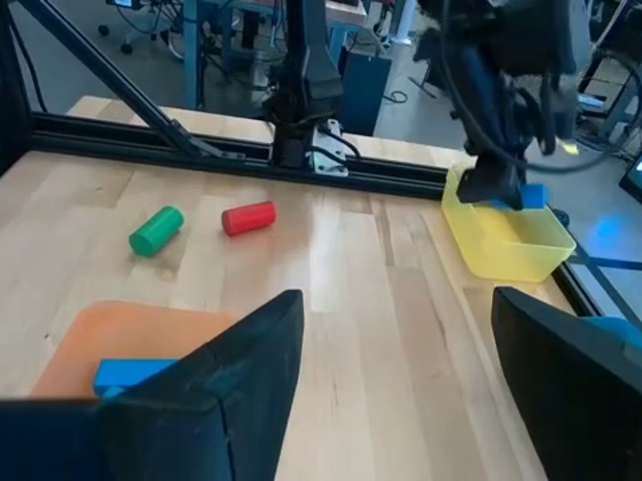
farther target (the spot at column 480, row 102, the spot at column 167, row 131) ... the spot at column 167, row 131
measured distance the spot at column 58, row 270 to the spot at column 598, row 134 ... 405.9 cm
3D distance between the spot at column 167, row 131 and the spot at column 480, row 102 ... 40.5 cm
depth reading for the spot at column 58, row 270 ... 44.8 cm
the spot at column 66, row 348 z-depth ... 31.5 cm
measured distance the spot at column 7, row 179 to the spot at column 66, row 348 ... 34.3 cm
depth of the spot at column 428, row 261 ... 55.4 cm
